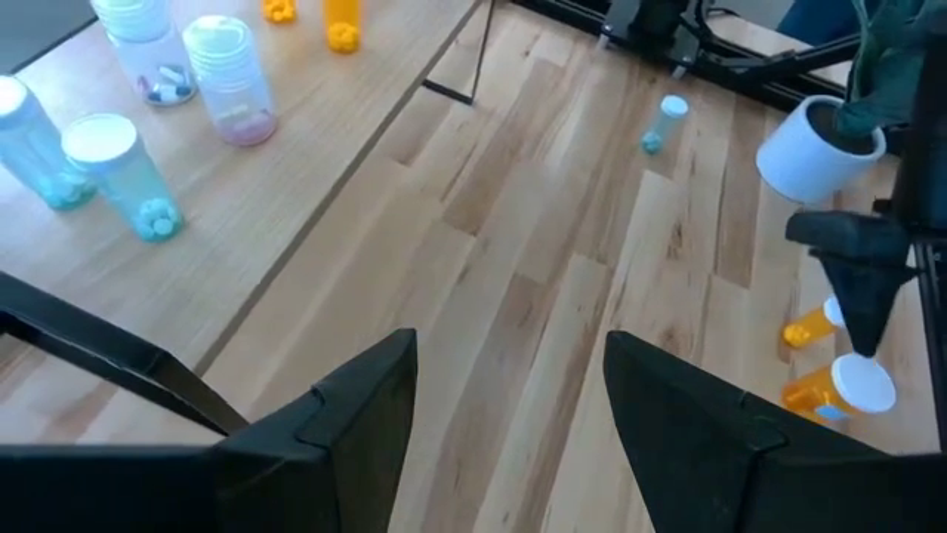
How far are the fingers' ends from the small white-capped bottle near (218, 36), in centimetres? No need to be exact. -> The distance separating the small white-capped bottle near (218, 36) from the fingertips is 23 cm.
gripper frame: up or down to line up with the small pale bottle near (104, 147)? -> In the gripper's frame, the vertical direction toward the small pale bottle near (104, 147) is up.
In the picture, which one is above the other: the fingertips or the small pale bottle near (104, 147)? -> The small pale bottle near (104, 147) appears above the fingertips in the picture.
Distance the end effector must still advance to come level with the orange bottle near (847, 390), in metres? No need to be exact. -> The along-axis distance from the fingertips to the orange bottle near (847, 390) works out to 0.21 m.
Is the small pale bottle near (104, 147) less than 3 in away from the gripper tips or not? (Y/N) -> N
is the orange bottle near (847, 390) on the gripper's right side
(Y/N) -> Y
